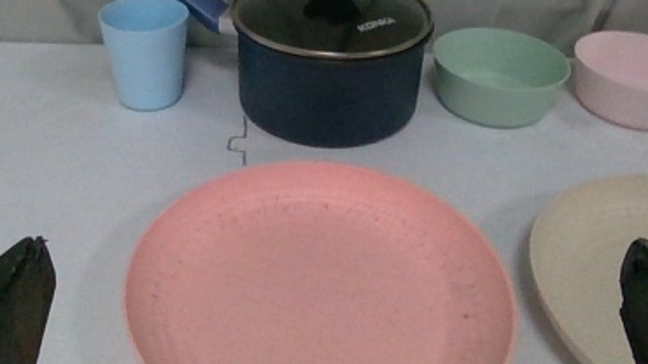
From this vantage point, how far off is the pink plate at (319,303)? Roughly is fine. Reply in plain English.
The camera is 43 cm from the pink plate at (319,303).
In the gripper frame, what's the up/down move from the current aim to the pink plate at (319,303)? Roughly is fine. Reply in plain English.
That's 26 cm down, gripper frame.
